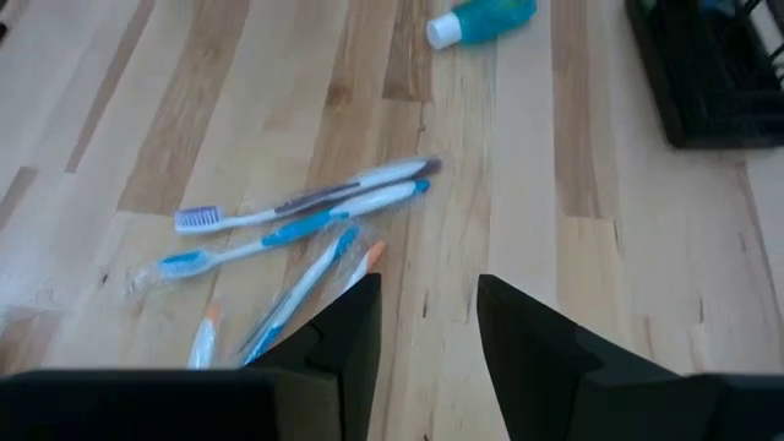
- If the bottle located at (480, 18) were slid right in the camera's view with the gripper held still, would the two get closer?
- No
- Seen from the camera, to align the gripper with the bottle located at (480, 18), should I move the bottle located at (480, 18) left or right?
- Left
